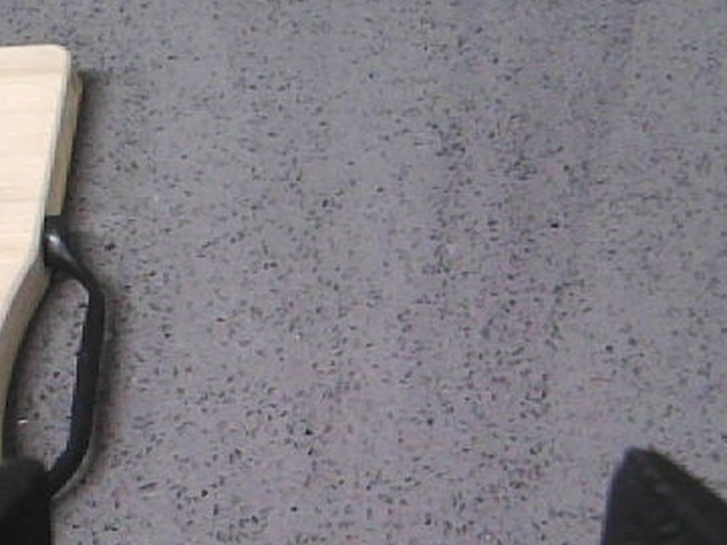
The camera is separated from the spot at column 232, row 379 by 0.291 metres.
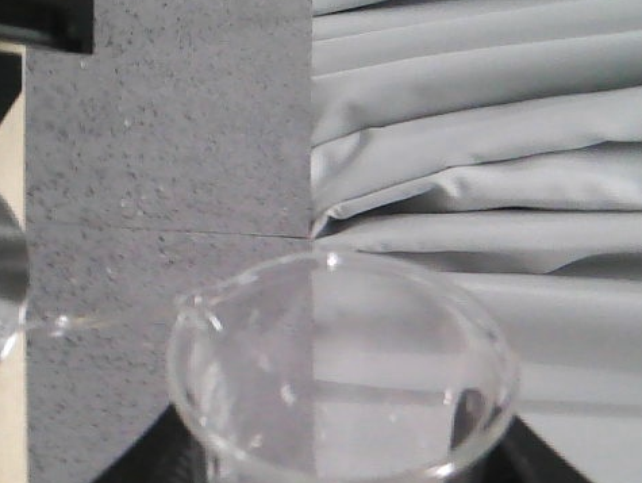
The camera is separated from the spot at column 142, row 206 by 0.402 metres.
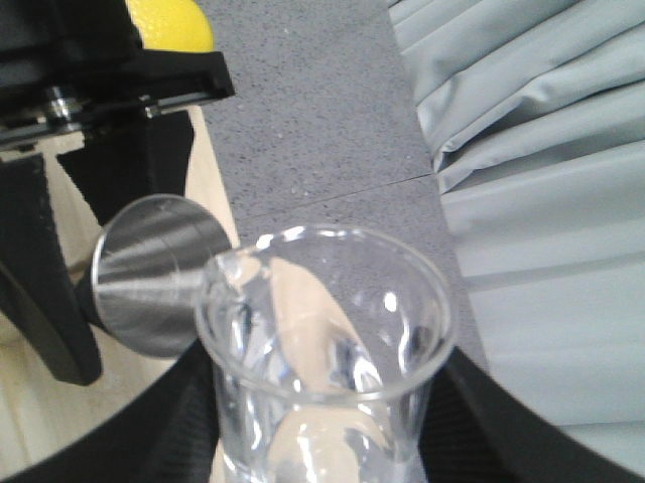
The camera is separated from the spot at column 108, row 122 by 0.154 metres.
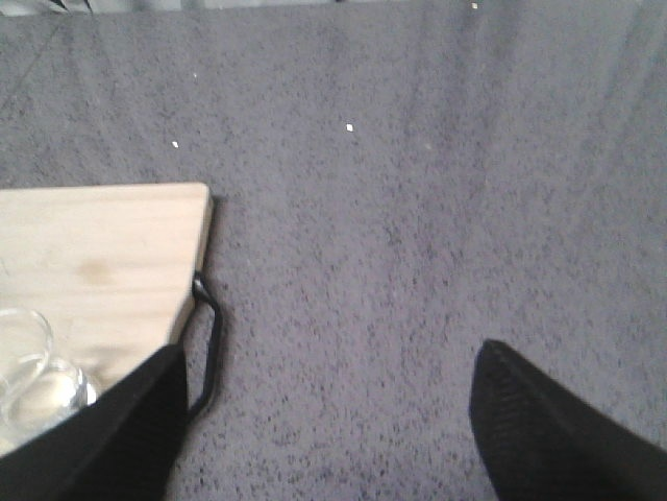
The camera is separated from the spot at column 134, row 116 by 0.472 metres.
